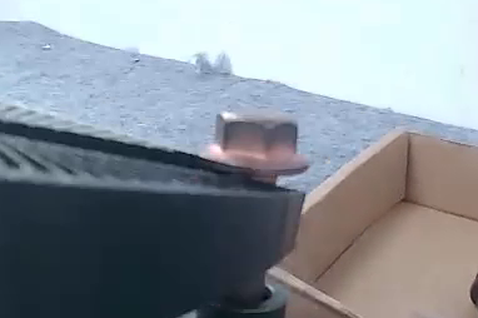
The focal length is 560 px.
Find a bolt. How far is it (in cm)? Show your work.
Location: (255, 142)
Endpoints: (211, 146), (296, 148)
Size in pixels = √((296 − 211)² + (148 − 146)²) = 85 px
Physical size ≈ 1.8 cm
Distance = focal length × physical size / size in pixels = 560 × 1.8 / 85 = 11.9 cm
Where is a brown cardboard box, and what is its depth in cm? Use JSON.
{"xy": [398, 233], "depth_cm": 33.0}
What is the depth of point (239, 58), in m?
0.57
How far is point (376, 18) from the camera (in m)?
0.49
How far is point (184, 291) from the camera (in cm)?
8.8
